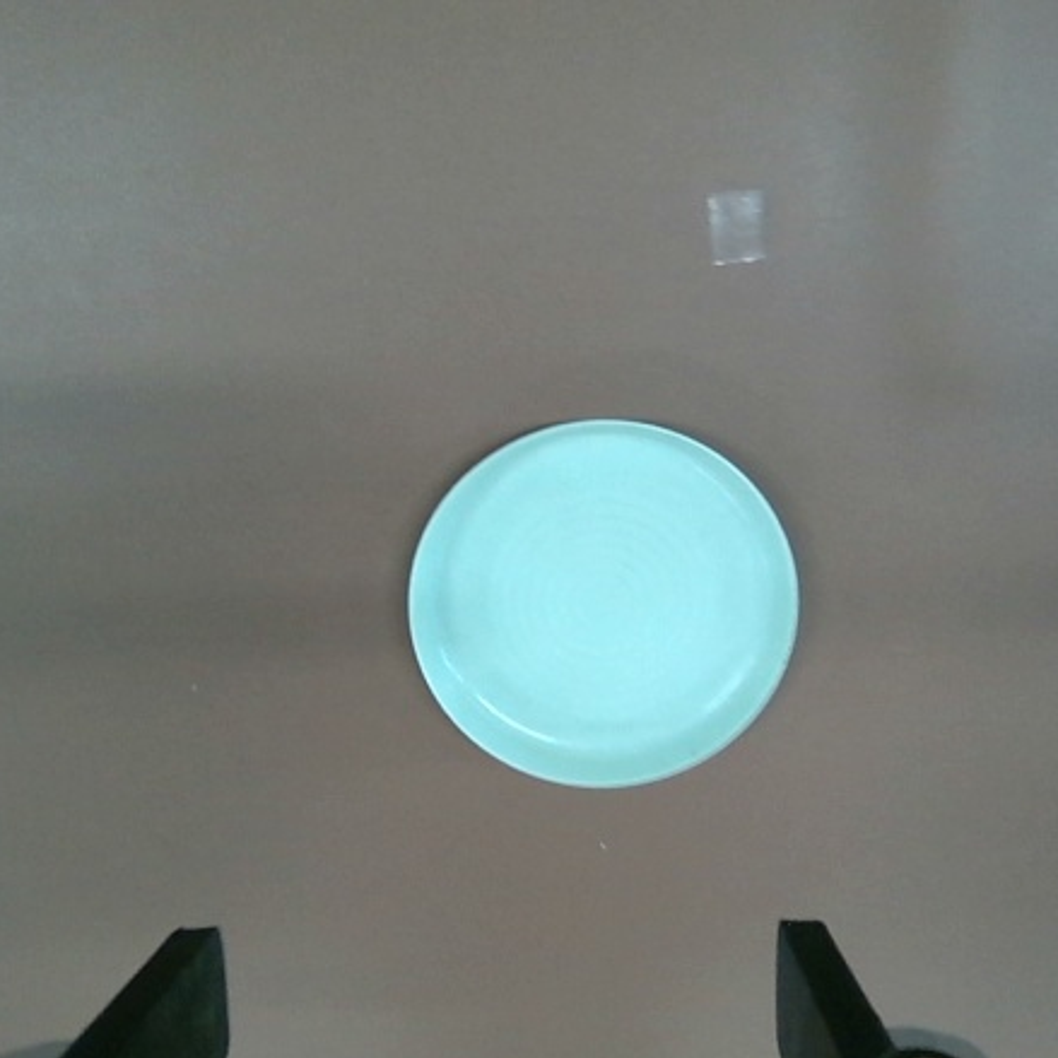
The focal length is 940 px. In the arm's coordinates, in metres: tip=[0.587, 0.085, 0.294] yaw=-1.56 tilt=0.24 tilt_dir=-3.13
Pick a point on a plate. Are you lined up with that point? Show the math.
Plate: pixel (601, 591)
Going straight down, the gripper lands at: (541, 518)
Offset right in the image: about 0.029 m
Offset up in the image: about -0.037 m
Image right, in the arm's axes = (cos(yaw), sin(yaw)) = (cos(-1.56), sin(-1.56)) = (0.011, -1.000)
Image up, in the arm's axes = (-sin(yaw), cos(yaw)) = (1.000, 0.011)
Move = offset right * image right + offset up * image up = 0.029 * (0.011, -1.000) + (-0.037) * (1.000, 0.011) = (-0.037, -0.029) m
Target = tip + move = (0.587, 0.085) + (-0.037, -0.029) = (0.550, 0.056) m
Distance to move = sqrt((-0.037)^2 + (-0.029)^2) = 0.047 m
Lined up (within 0.02 m)? 0.047 >= 0.02, so no
